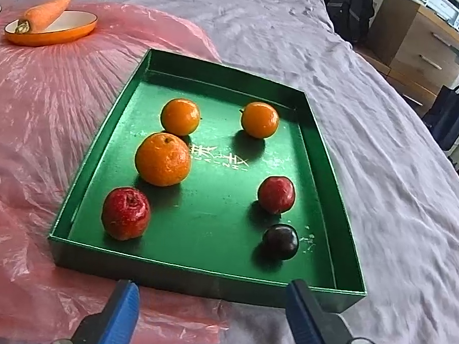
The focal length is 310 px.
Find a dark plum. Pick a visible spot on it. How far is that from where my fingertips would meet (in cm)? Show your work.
Where the fingertips would meet: at (213, 291), depth ≈ 12.9 cm
Dark plum: at (280, 243), depth ≈ 23.0 cm
Forward = object depth − fingertip depth = 23.0 − 12.9 = 10.1 cm
Right of the fingertips ≈ 5.1 cm
Down from the fingertips ≈ -0.8 cm
Straight-line distance = √(forward² + right² + down²) = √(10.1² + 5.1² + (-0.8)²) = 11.3 cm
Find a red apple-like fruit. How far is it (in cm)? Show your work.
Location: (126, 213)
Edge pixels: (126, 186), (126, 241)
Apparent span = 241 − 186 = 55 px
Physical span ≈ 3.7 cm
Depth = focal length × physical span / apparent span = 310 × 3.7 / 55 = 20.9 cm
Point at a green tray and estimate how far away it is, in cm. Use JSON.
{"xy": [328, 174], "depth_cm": 29.5}
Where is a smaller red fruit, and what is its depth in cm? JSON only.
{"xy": [275, 195], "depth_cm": 25.5}
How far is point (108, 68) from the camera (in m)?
0.360
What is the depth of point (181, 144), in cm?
24.5
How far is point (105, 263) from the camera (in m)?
0.182
